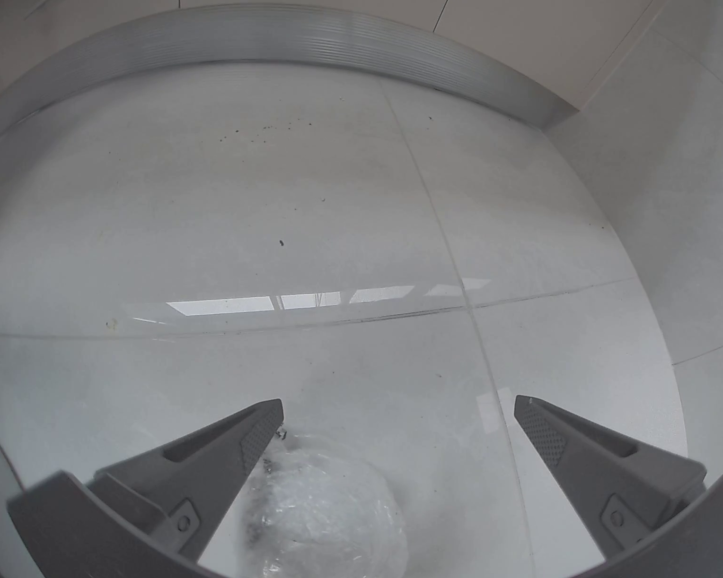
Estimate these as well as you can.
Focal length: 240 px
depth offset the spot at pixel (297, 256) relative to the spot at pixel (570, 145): -235 mm.
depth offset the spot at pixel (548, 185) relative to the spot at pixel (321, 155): 109 mm.
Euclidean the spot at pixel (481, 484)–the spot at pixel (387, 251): 187 mm.
